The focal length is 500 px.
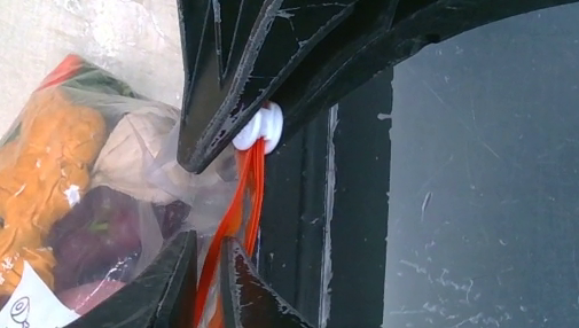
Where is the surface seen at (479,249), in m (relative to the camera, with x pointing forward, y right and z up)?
(0.416, 0.151, -0.069)

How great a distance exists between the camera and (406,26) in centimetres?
11.6

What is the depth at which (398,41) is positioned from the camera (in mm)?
123

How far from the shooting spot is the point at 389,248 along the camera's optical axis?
1.296ft

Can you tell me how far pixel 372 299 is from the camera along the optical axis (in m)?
0.39

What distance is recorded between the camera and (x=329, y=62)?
0.13m

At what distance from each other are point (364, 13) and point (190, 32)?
0.06 metres

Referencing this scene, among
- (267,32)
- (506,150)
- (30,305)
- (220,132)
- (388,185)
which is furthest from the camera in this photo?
(506,150)

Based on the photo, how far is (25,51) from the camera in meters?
0.34

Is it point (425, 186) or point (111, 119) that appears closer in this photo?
point (111, 119)

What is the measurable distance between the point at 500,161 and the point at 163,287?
1.272 ft

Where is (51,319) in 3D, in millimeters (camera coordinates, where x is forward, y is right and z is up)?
(185, -94, -61)

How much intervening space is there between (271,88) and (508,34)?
378mm

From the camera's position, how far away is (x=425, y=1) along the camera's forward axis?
0.356ft

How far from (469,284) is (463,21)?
1.108 ft

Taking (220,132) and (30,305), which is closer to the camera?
(220,132)

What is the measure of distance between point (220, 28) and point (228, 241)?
57 millimetres

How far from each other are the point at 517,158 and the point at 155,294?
0.40m

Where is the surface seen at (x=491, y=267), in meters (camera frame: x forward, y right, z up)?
(0.417, 0.160, -0.084)

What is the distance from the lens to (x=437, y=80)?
0.42 metres

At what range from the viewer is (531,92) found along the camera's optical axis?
0.44 meters

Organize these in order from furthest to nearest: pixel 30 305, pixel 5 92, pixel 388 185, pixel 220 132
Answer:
1. pixel 388 185
2. pixel 5 92
3. pixel 30 305
4. pixel 220 132

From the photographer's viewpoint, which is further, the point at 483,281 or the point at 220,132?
the point at 483,281
